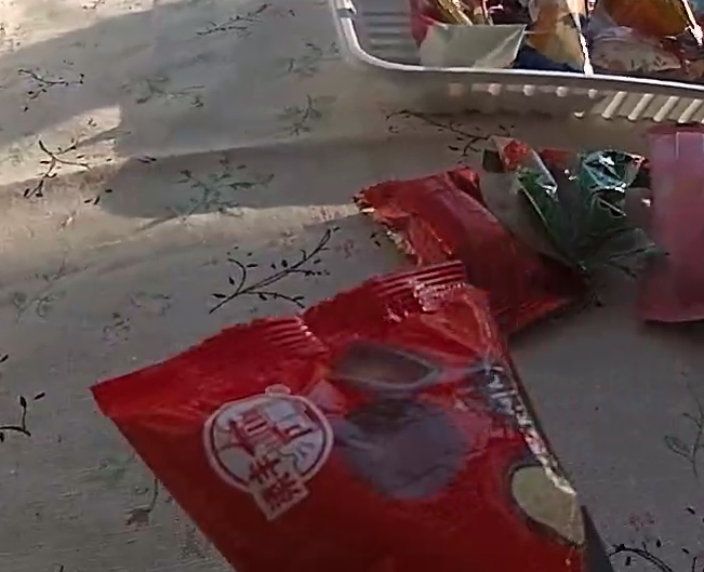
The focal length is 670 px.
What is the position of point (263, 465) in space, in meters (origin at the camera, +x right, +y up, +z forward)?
(-0.012, -0.023, 0.082)

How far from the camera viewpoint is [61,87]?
27.9 cm

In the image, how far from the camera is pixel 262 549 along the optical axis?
0.262ft

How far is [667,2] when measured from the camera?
0.299m

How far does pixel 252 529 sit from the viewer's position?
8.0 centimetres

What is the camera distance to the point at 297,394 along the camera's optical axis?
9.1cm

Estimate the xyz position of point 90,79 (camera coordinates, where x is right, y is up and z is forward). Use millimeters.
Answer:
(-124, 98, 284)

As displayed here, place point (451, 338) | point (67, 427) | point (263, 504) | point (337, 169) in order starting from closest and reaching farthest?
point (263, 504), point (451, 338), point (67, 427), point (337, 169)

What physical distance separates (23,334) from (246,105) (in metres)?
0.132

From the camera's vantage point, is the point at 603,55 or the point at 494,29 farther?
the point at 603,55

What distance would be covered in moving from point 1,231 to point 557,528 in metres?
0.206

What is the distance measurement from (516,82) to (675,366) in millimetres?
123

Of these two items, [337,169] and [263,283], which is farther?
[337,169]

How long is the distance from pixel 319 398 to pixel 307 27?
274 millimetres

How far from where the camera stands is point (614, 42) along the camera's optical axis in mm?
302

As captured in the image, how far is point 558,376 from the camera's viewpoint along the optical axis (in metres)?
0.173

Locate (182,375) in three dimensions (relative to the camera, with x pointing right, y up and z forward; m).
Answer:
(-0.025, -0.013, 0.095)

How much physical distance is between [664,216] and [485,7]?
13.6 centimetres

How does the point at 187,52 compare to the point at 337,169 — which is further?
the point at 187,52

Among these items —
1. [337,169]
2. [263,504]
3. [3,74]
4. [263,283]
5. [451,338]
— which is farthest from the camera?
[3,74]

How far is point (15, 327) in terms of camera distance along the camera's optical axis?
18.0 centimetres

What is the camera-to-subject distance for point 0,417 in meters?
0.158

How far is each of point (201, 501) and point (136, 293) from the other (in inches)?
4.71
